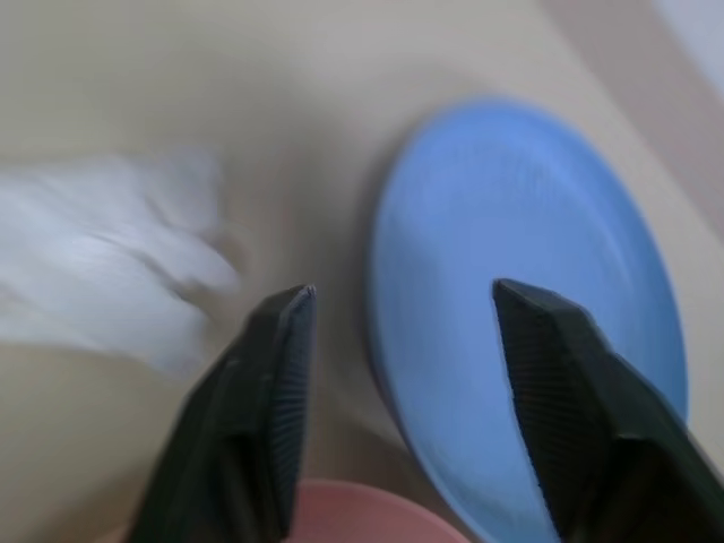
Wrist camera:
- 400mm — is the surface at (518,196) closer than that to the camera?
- yes
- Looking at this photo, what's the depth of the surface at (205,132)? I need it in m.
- Somewhere near 0.15m.
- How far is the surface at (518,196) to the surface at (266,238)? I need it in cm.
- About 14cm, straight-line.
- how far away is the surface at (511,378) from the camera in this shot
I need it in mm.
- 94mm or so.
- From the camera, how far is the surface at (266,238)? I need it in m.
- About 0.15m from the camera.
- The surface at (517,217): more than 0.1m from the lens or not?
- yes
